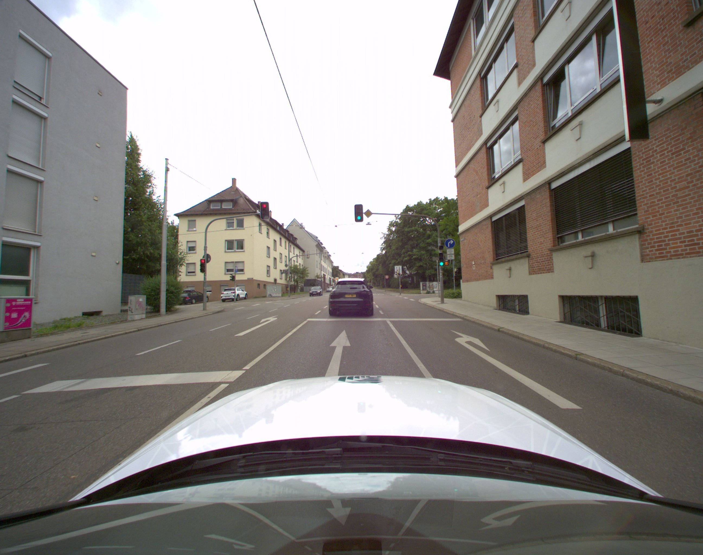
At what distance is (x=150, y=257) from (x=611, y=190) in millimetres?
21707

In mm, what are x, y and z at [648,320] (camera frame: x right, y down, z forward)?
(6491, 983, 5855)

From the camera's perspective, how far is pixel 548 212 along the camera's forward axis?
349 inches

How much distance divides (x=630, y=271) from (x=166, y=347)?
11.6 m

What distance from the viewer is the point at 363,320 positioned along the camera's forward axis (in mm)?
10036

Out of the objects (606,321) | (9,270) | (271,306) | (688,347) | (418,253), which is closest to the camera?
(688,347)

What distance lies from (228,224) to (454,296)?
32.6 metres

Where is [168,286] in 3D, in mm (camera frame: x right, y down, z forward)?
(-10421, 554, 14594)

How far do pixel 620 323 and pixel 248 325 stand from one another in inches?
448

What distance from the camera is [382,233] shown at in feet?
170

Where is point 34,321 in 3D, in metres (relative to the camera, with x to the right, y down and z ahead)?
(-10.13, 1.41, 8.28)

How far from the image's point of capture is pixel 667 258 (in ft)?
18.0

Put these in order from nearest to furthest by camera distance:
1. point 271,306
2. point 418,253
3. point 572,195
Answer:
1. point 572,195
2. point 271,306
3. point 418,253

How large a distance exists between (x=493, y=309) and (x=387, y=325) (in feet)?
19.6

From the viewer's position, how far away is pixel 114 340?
8221 millimetres

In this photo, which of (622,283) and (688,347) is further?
(622,283)

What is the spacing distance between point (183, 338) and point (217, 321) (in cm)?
398

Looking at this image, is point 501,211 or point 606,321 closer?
point 606,321

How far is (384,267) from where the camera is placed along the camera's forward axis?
5196cm

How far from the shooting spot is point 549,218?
28.9 ft

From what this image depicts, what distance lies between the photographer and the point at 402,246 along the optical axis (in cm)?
4035

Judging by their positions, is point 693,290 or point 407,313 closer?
point 693,290

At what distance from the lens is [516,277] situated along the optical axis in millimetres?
10703
